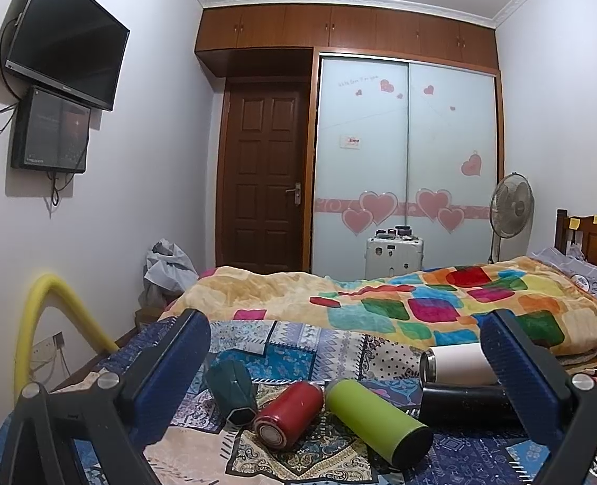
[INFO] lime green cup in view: True
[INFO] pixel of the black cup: (467, 402)
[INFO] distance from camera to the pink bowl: Not visible
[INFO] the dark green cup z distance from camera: 16.9in
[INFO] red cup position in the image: (287, 412)
